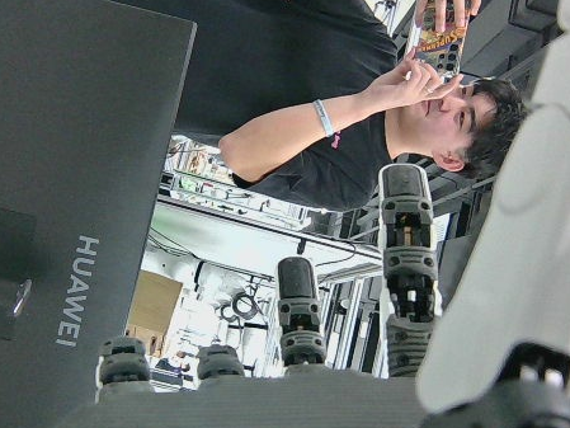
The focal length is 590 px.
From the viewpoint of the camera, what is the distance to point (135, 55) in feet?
1.757

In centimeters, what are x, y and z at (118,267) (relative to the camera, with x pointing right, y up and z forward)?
(-15.6, -5.0, 54.5)

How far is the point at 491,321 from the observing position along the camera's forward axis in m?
0.081

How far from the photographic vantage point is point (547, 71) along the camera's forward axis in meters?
0.087

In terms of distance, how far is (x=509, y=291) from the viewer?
8.0 centimetres

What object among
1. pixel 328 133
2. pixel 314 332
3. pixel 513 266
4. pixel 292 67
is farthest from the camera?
pixel 292 67

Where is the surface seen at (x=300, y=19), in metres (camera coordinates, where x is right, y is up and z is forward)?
(0.032, 0.409, 1.252)

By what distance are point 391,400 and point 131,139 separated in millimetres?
480

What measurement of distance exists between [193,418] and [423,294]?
117 millimetres

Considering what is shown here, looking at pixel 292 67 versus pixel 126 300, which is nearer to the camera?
pixel 126 300

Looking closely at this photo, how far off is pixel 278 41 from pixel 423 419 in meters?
1.205

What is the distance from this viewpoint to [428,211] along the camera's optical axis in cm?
20.3

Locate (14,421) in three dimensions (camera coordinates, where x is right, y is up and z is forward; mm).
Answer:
(-260, -199, 552)

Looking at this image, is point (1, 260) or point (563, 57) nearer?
point (563, 57)

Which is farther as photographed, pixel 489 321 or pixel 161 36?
pixel 161 36

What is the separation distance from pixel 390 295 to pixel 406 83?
3.080 ft

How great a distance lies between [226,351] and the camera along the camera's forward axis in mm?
220

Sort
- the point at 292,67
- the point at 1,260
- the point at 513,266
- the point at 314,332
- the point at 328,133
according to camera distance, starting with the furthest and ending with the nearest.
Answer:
the point at 292,67, the point at 328,133, the point at 1,260, the point at 314,332, the point at 513,266

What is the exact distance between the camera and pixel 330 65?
1.243m

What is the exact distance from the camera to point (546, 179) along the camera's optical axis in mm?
81

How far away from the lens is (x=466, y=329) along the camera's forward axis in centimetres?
8.4

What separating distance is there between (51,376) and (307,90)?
32.94 inches

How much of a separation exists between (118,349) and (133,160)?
352 millimetres
